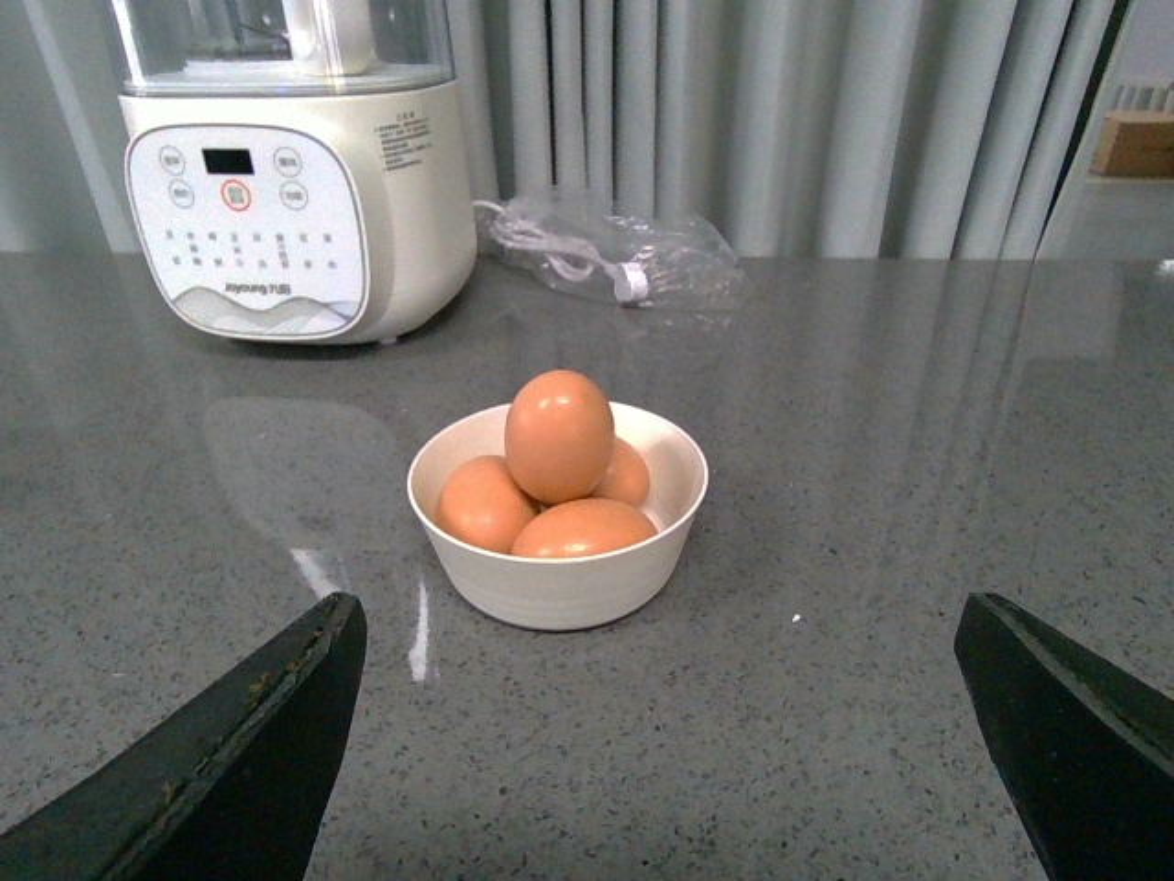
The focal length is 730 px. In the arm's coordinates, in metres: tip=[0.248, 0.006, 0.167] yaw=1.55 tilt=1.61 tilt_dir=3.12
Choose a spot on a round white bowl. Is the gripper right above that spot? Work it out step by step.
Round white bowl: at (560, 579)
Where the gripper would land: below the picture
Offset right in the picture ≈ -0.020 m
Offset up in the picture ≈ 0.122 m
Picture right, in the arm's axes = (cos(yaw), sin(yaw)) = (cos(1.55), sin(1.55)) = (0.021, 1.000)
Picture up, in the arm's axes = (-sin(yaw), cos(yaw)) = (-1.000, 0.021)
Move = offset right · picture right + offset up · picture up = -0.020 · (0.021, 1.000) + 0.122 · (-1.000, 0.021) = (-0.122, -0.017) m
New position = tip + move = (0.248, 0.006) + (-0.122, -0.017) = (0.126, -0.011) m
Distance to move = √((-0.122)² + (-0.017)²) = 0.123 m
Lined up (within 0.02 m)? 0.123 ≥ 0.02, so no
